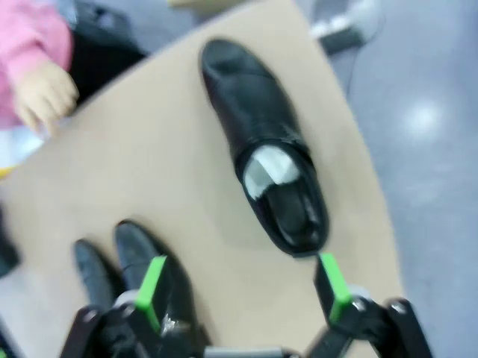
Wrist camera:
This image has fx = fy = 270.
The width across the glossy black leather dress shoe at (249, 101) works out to 7 centimeters.
